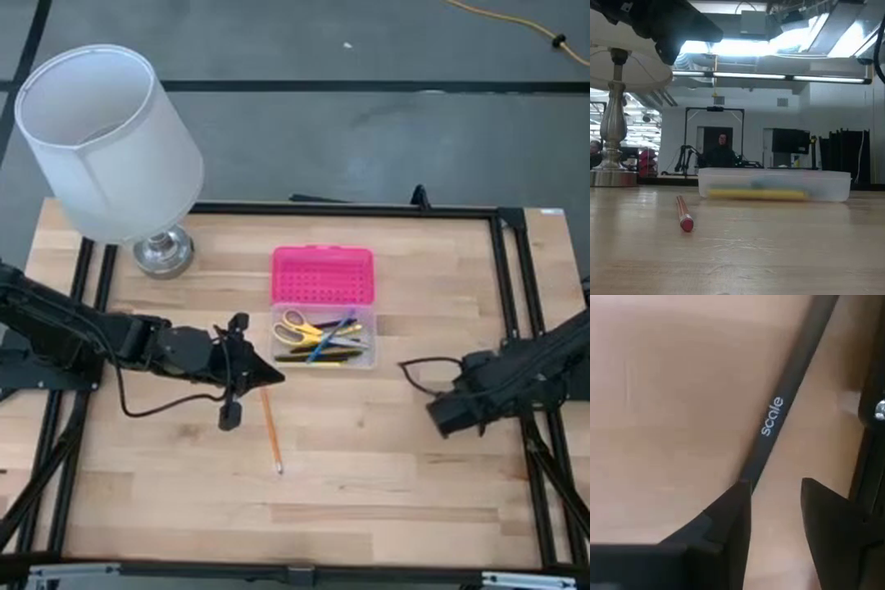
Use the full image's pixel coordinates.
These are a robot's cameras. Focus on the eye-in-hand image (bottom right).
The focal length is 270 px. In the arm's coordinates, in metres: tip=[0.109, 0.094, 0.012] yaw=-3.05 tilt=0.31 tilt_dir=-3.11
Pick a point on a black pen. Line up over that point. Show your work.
Black pen: pixel (783, 406)
Spot straight below the gripper: (761, 464)
Error right in the picture ≈ 0.011 m
Error up in the picture ≈ 0.028 m
Picture right, in the arm's axes = (cos(yaw), sin(yaw)) = (cos(-3.05), sin(-3.05)) = (-0.996, -0.091)
Picture up, in the arm's axes = (-sin(yaw), cos(yaw)) = (0.091, -0.996)
Move = error right · picture right + error up · picture up = 0.011 · (-0.996, -0.091) + 0.028 · (0.091, -0.996) = (-0.008, -0.029) m
New position = tip + move = (0.109, 0.094) + (-0.008, -0.029) = (0.101, 0.065) m
Length of the move = √((-0.008)² + (-0.029)²) = 0.030 m
Lined up before moving (within 0.02 m)? 0.030 ≥ 0.02, so no
